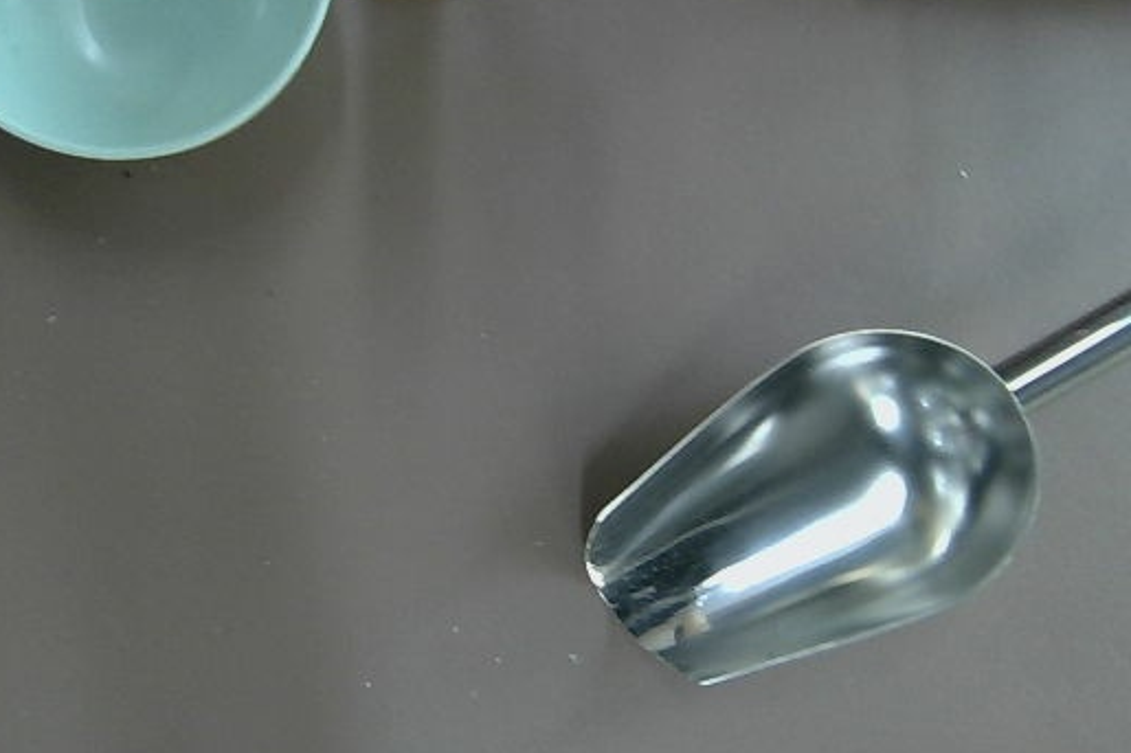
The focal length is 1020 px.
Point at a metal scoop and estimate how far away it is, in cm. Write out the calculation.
Location: (859, 486)
Edge pixels: (826, 338), (922, 616)
Size in pixels = sqrt((922 - 826)**2 + (616 - 338)**2) = 294 px
Real size ~ 10.1 cm
Distance from the camera = focal length * real size / size in pixels = 1020 * 10.1 / 294 = 35.0 cm
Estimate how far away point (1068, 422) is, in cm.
36.6
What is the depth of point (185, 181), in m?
0.36
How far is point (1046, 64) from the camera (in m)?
0.36
